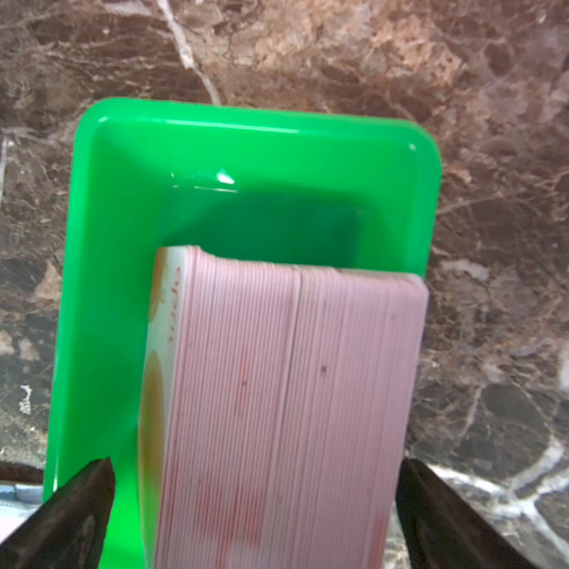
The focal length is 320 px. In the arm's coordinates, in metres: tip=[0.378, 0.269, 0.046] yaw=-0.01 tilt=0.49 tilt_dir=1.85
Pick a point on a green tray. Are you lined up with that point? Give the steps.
Green tray: at (276, 186)
Going straight down, the gripper lands at: (252, 475)
Gap right in the image ≈ 0.005 m
Gap up in the image ≈ 0.086 m
Image right, in the arm's axes = (cos(yaw), sin(yaw)) = (cos(-0.01), sin(-0.01)) = (1.000, -0.010)
Image up, in the arm's axes = (-sin(yaw), cos(yaw)) = (0.010, 1.000)
Move = gap right * image right + gap up * image up = 0.005 * (1.000, -0.010) + 0.086 * (0.010, 1.000) = (0.006, 0.086) m
Goal = tip + move = (0.378, 0.269) + (0.006, 0.086) = (0.384, 0.355) m
Distance to move = sqrt(0.006^2 + 0.086^2) = 0.086 m
Lined up (within 0.02 m)? 0.086 >= 0.02, so no
